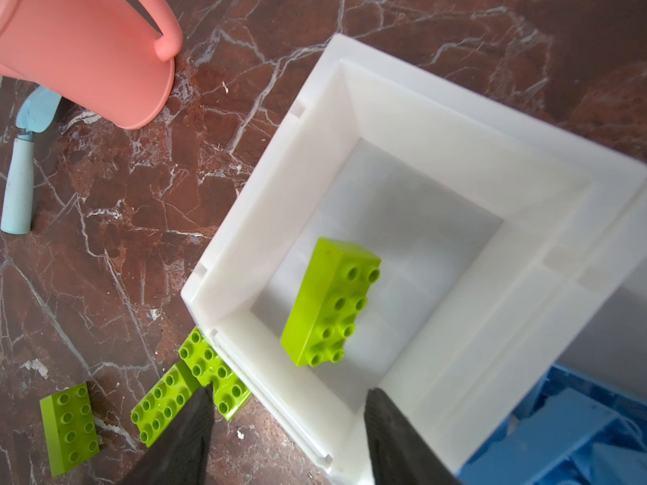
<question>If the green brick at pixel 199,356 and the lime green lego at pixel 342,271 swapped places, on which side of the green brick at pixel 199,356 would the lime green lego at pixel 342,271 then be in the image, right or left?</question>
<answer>Left.</answer>
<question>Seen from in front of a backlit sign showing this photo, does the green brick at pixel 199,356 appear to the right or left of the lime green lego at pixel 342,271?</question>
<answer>Left.</answer>
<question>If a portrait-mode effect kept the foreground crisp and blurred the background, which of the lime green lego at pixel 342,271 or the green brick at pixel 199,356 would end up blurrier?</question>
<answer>The green brick.</answer>
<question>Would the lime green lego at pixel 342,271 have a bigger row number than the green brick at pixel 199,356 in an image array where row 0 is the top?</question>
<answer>No.</answer>
